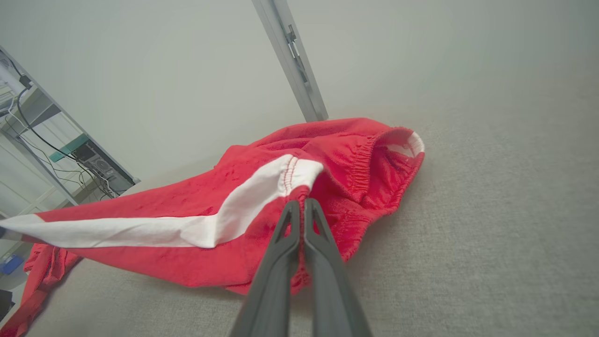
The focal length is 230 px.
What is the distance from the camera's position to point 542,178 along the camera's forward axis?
0.16 metres

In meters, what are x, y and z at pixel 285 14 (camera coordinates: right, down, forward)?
(-0.031, -0.413, 0.540)

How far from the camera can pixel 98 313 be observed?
0.844 ft

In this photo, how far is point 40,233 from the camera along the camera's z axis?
177 millimetres

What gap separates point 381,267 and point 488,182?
4.20 inches

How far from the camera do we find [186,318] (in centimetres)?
20.0

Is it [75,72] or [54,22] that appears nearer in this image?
[54,22]

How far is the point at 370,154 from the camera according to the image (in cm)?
18.9

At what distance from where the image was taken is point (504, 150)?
0.620 ft

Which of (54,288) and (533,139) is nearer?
(533,139)

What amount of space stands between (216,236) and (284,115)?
1.989ft

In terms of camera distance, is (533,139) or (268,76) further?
(268,76)

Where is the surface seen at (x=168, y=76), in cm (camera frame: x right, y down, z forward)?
(-40.9, -34.6, 71.2)

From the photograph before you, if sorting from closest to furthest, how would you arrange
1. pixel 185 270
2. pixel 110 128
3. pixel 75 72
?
1. pixel 185 270
2. pixel 75 72
3. pixel 110 128

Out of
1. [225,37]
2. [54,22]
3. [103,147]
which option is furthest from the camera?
[103,147]

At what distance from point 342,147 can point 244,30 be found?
0.54 metres

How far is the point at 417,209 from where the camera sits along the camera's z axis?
0.18 metres

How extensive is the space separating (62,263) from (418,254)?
0.52 meters

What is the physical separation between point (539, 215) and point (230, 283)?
0.21m

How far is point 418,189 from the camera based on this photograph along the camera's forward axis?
0.19 metres

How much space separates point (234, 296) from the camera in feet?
0.64

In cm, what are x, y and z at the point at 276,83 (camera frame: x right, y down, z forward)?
(-6.4, -29.5, 65.2)

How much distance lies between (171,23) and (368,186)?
72.3 centimetres
